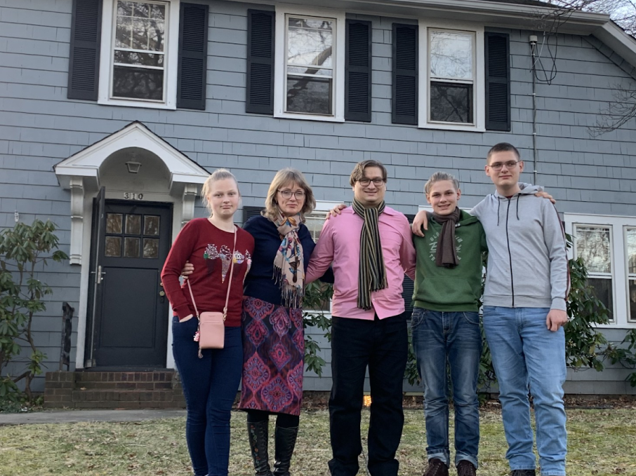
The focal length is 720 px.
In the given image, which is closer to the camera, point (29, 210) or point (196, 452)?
point (196, 452)

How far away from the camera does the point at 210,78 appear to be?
8.91m

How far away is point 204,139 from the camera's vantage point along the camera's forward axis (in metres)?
8.79

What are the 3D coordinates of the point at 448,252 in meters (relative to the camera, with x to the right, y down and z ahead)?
(0.64, 0.07, 3.51)

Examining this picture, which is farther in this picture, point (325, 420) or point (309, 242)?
point (325, 420)

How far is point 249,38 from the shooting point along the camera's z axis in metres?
9.06

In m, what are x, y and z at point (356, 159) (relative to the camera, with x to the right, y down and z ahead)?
(0.50, -1.00, 9.17)

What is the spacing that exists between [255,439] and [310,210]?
45.5 inches

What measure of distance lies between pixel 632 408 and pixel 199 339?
6.42 m

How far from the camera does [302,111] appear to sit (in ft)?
30.1

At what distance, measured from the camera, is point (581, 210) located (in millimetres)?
9600

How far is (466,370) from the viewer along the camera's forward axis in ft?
11.4

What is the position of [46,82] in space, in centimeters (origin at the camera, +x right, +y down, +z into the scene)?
(-317, -182, 852)

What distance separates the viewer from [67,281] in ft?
27.0

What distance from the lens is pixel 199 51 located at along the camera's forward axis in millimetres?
8903

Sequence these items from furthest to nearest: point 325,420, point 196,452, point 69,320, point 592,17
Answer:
1. point 592,17
2. point 69,320
3. point 325,420
4. point 196,452

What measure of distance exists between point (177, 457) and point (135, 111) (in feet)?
16.9

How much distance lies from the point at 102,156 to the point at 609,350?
6670 mm

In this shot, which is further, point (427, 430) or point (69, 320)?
point (69, 320)

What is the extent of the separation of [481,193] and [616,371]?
294cm

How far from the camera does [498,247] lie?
3569 millimetres

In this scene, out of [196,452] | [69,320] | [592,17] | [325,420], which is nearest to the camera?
[196,452]

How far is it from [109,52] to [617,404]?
7.46 m
